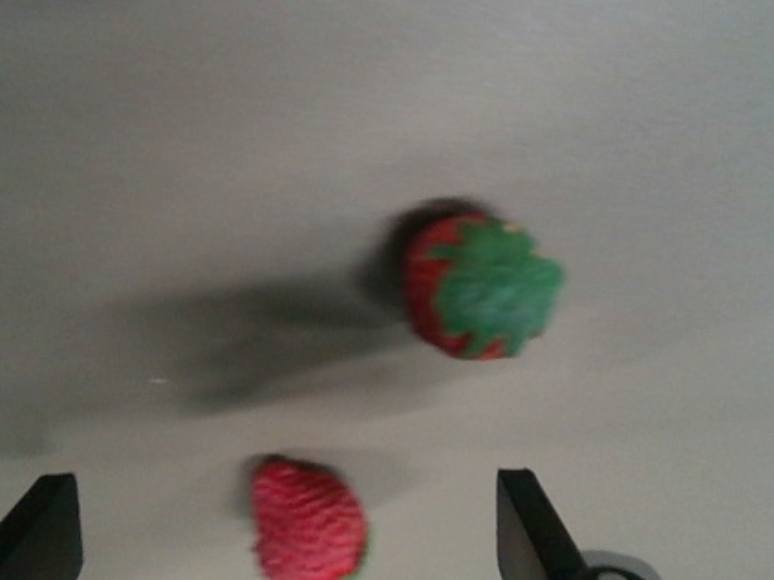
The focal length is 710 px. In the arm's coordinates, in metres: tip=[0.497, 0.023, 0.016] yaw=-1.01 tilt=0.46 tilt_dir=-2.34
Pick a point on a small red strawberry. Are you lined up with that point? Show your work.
Small red strawberry: at (308, 515)
Where the gripper would land: (282, 409)
Offset right in the image ≈ 0.005 m
Offset up in the image ≈ -0.026 m
Image right, in the arm's axes = (cos(yaw), sin(yaw)) = (cos(-1.01), sin(-1.01)) = (0.532, -0.847)
Image up, in the arm's axes = (-sin(yaw), cos(yaw)) = (0.847, 0.532)
Move = offset right × image right + offset up × image up = 0.005 × (0.532, -0.847) + (-0.026) × (0.847, 0.532) = (-0.019, -0.018) m
New position = tip + move = (0.497, 0.023) + (-0.019, -0.018) = (0.478, 0.005) m
Distance to move = √((-0.019)² + (-0.018)²) = 0.026 m
Lined up (within 0.02 m)? 0.026 ≥ 0.02, so no
